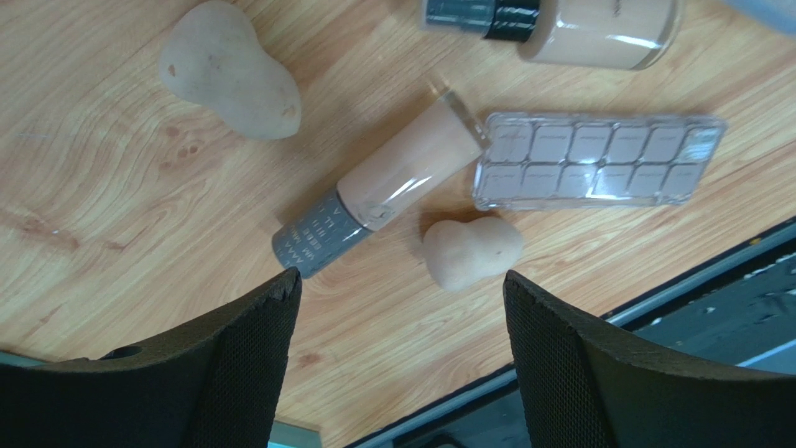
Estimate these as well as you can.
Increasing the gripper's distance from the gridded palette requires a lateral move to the left.
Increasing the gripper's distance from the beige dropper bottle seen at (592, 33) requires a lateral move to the left.
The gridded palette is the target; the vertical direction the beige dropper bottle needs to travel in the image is down.
